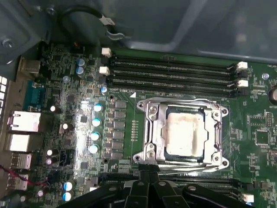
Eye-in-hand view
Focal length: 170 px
In the comparison between the green motherboard at (65, 86) and the point at (162, 13), the closer to the camera is the point at (162, 13).
The range from the camera to the socket at (149, 130) is 0.18 metres.
Seen from the camera, the cpu at (184, 132) lies at a depth of 0.18 metres.
Seen from the camera, the point at (74, 54) lies at a depth of 0.19 metres.
The point at (149, 61) is at a depth of 0.19 metres.
The range from the camera to the point at (87, 96) is 0.19 metres.
The distance from the camera to the point at (161, 45) comes out to 0.19 metres.
From the look of it, the point at (244, 135) is 0.19 metres from the camera.
